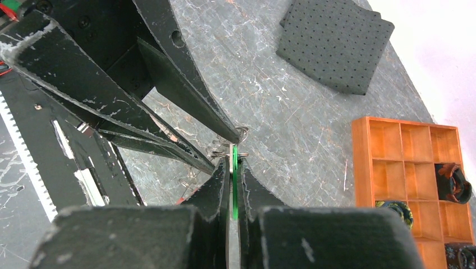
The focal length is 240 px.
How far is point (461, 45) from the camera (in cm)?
53.5
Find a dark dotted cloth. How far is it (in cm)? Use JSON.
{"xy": [336, 35], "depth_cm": 55.2}
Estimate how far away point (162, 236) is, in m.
0.031
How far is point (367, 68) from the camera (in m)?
0.531
